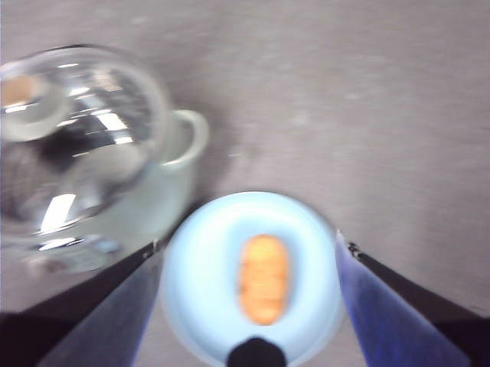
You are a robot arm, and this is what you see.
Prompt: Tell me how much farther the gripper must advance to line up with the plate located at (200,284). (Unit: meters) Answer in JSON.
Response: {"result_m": 0.22}

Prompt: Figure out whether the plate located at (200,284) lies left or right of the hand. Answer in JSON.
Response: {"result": "left"}

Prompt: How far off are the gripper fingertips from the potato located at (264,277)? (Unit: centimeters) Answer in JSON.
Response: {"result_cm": 22}

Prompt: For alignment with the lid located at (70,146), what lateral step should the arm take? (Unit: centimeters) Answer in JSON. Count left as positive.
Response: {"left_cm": 24}

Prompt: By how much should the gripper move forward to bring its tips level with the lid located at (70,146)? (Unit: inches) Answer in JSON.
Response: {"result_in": 13}

